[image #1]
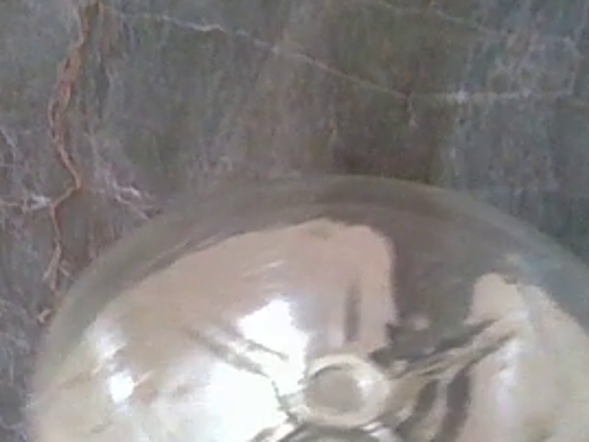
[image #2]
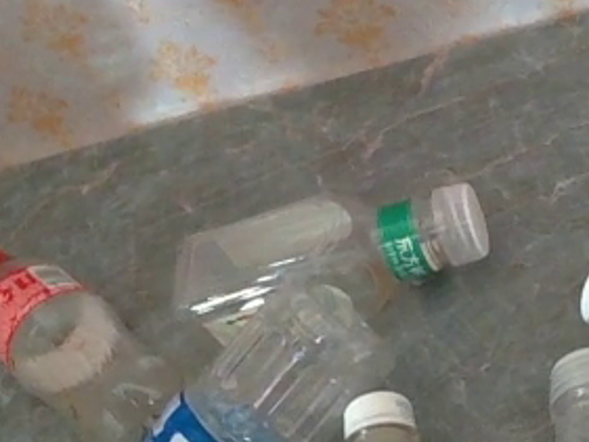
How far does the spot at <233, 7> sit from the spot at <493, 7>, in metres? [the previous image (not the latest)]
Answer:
0.034 m
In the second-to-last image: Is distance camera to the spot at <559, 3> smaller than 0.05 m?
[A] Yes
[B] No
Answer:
[B] No
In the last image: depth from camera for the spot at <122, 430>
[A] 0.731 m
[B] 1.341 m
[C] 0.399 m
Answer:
[C] 0.399 m
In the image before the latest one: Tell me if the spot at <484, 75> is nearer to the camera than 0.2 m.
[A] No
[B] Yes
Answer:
[B] Yes
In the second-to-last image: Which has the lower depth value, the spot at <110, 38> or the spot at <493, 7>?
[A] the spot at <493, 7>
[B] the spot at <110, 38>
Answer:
[A] the spot at <493, 7>
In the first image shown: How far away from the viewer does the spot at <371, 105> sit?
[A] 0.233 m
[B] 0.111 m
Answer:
[B] 0.111 m
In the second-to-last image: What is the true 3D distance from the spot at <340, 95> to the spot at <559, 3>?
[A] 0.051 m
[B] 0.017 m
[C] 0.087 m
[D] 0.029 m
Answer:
[D] 0.029 m
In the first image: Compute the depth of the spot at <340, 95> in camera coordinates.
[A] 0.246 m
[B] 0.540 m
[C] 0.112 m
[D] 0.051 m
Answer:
[C] 0.112 m
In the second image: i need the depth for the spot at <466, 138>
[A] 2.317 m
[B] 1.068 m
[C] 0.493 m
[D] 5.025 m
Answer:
[C] 0.493 m
